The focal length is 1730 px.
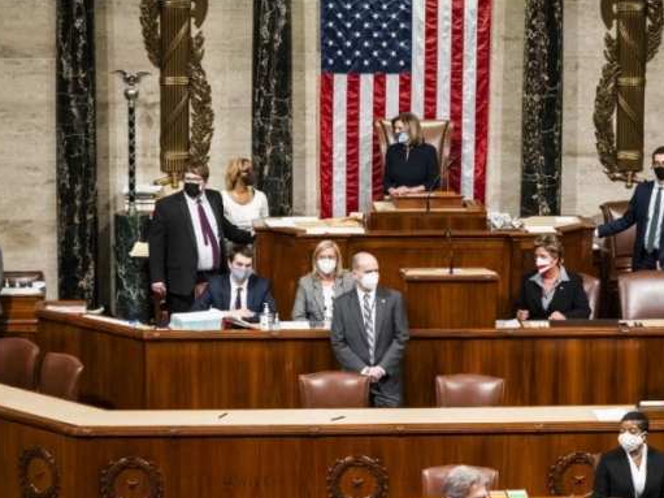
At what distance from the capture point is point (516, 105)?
649 inches

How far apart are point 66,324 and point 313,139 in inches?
187

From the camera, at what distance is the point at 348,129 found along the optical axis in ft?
53.1

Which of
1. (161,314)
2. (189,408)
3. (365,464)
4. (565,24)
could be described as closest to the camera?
(365,464)

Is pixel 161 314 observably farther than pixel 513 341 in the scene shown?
Yes

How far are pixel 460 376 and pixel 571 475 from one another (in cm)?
104

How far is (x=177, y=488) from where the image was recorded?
9.64 m

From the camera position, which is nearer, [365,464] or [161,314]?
[365,464]

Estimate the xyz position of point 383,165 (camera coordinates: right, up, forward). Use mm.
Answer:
(458, 733, 15251)

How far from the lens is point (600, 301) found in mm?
14385

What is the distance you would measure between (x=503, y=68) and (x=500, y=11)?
54 cm

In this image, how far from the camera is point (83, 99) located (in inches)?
613

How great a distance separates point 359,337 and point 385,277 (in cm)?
216

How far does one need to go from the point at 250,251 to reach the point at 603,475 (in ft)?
12.2

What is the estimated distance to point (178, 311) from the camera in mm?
13063

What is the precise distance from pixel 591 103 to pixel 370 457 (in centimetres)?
752

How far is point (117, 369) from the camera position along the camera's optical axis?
1173cm

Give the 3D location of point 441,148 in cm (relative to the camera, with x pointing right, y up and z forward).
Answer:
(98, 90, 1557)

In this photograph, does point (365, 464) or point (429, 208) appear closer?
point (365, 464)

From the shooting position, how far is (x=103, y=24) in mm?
16170

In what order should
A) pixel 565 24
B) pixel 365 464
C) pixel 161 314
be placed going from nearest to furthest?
pixel 365 464 → pixel 161 314 → pixel 565 24

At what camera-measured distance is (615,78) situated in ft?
52.7

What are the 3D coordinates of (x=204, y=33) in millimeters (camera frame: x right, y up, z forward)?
(-1196, 2028, 16322)
